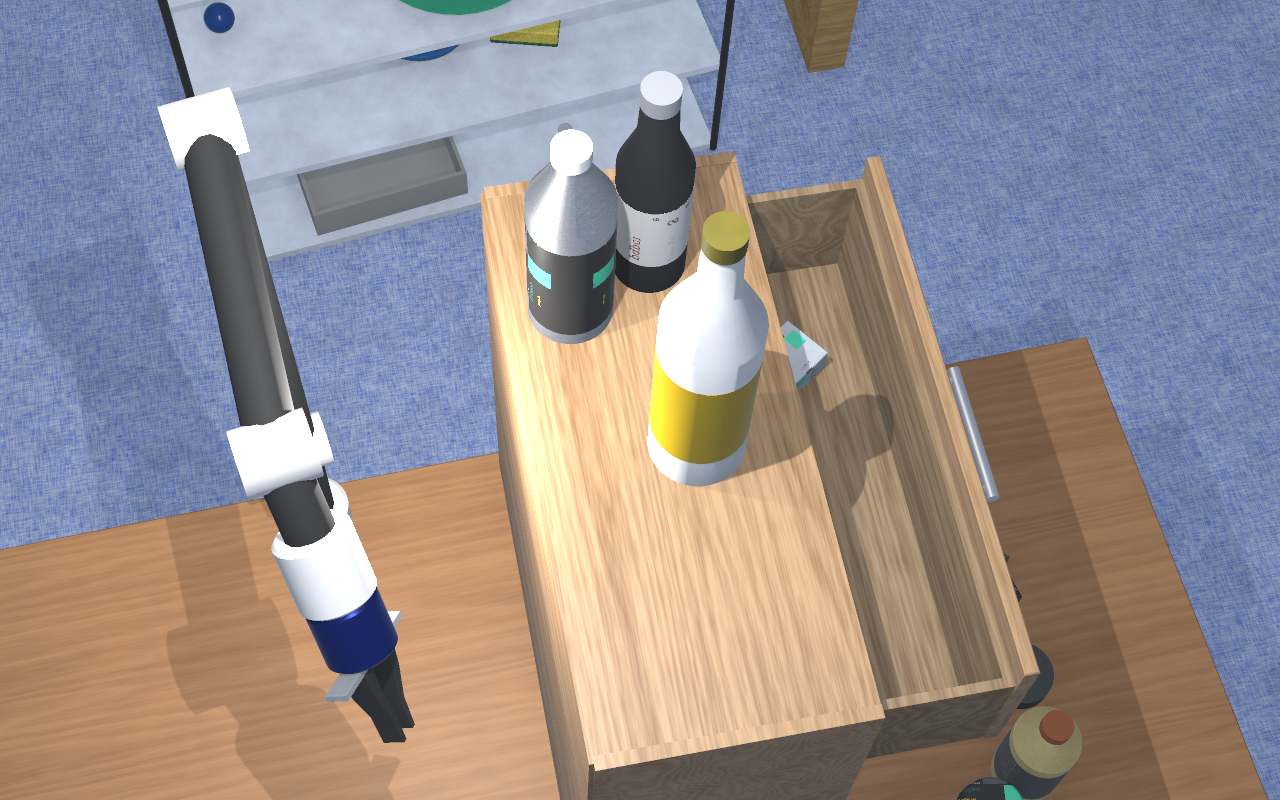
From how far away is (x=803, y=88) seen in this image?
10.528 ft

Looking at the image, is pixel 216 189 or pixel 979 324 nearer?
pixel 216 189

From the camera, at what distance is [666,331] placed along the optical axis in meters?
1.277

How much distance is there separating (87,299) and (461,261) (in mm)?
590

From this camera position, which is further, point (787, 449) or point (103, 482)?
point (103, 482)

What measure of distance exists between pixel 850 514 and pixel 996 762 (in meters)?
0.392

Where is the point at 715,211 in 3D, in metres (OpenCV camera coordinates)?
(0.062, -0.156, 1.553)

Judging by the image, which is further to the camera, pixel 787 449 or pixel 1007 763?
pixel 1007 763

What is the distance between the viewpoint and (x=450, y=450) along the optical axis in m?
2.869

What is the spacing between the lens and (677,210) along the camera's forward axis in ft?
4.652

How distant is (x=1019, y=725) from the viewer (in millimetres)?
1788

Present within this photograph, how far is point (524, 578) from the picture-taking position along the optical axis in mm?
1856

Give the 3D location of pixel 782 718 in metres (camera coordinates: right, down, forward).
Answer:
(0.103, 0.229, 1.355)

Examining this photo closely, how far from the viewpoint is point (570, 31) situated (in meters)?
2.961

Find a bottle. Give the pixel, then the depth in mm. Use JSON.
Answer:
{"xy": [708, 361], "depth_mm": 1268}

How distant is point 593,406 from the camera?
146.6 centimetres

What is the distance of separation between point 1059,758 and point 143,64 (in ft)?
6.837

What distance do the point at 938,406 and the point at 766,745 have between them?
0.320 m
